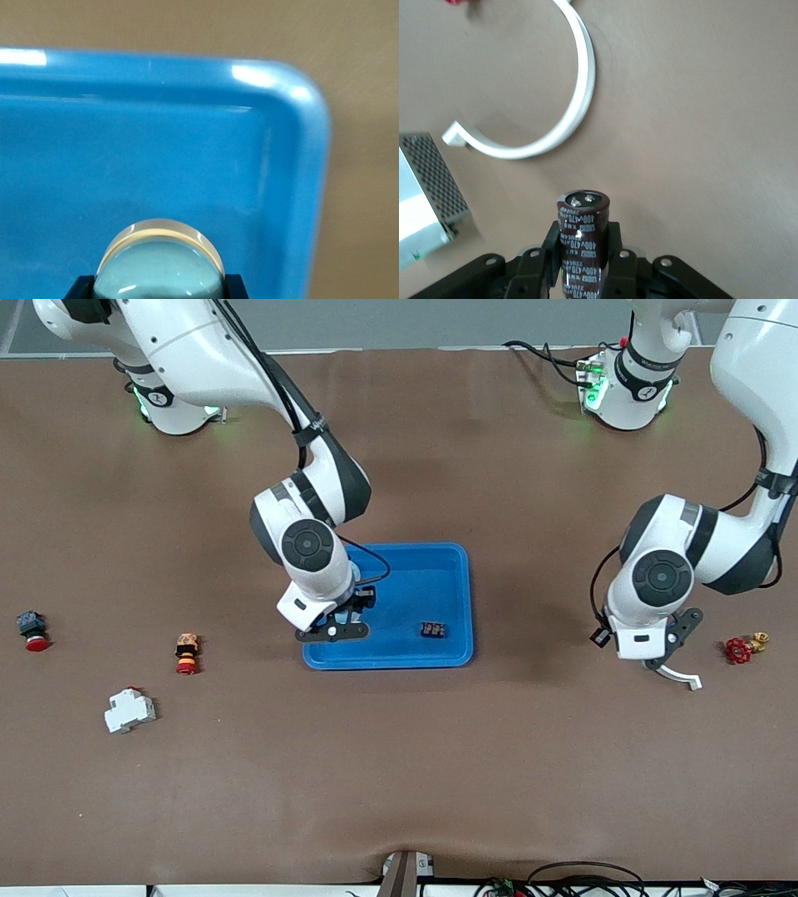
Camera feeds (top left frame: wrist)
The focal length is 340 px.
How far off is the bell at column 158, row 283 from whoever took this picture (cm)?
12.7 centimetres
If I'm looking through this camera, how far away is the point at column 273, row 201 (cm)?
19.5 centimetres
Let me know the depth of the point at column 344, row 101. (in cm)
20.3 centimetres
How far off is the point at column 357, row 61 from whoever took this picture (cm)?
20.0 centimetres
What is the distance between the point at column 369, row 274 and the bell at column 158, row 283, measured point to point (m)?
0.162 metres
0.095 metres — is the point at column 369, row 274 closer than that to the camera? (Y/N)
N
